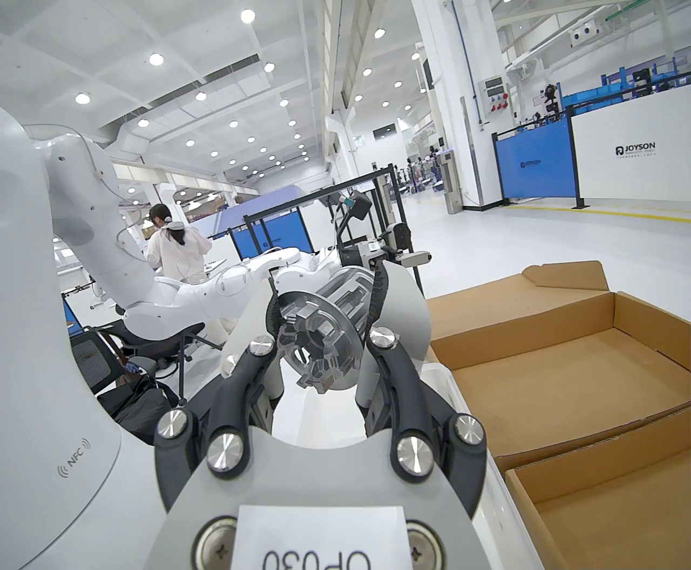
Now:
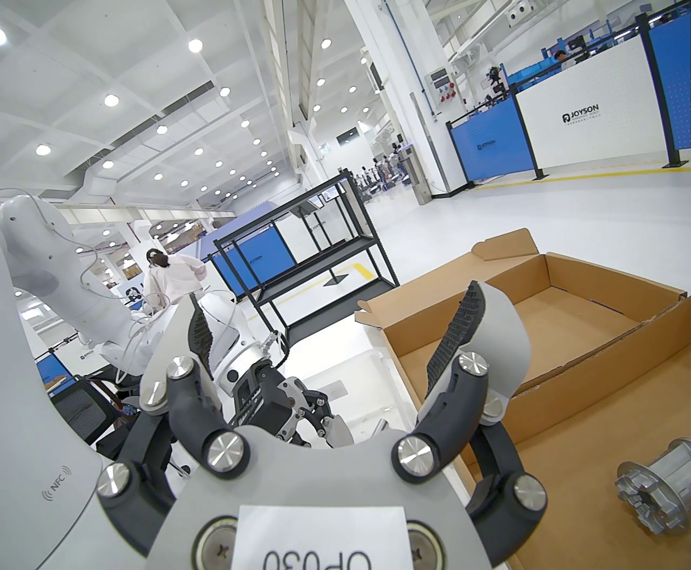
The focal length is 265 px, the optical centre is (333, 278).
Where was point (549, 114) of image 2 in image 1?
[602, 144]
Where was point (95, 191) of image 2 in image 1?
[127, 147]
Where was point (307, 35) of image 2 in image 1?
[362, 21]
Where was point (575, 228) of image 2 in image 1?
[608, 264]
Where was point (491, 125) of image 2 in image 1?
[539, 144]
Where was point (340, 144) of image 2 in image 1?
[376, 138]
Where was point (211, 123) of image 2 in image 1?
[251, 97]
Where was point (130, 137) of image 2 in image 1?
[169, 99]
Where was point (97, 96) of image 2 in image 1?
[143, 53]
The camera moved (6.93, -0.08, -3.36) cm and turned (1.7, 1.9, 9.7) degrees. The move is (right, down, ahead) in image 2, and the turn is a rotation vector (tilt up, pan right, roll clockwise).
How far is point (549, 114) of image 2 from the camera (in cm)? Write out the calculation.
Same point in image 1: (602, 144)
Lens distortion: too large to triangulate
Estimated depth ≈ 268.7 cm
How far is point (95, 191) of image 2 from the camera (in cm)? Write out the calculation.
Same point in image 1: (127, 147)
Lens distortion: small
Corrected for the turn = (127, 147) rotated by (-1.7, -1.9, -9.7) degrees = (96, 191)
Shift in x = 96 - 95 = 1 px, too small to triangulate
Estimated depth ≈ 475.5 cm
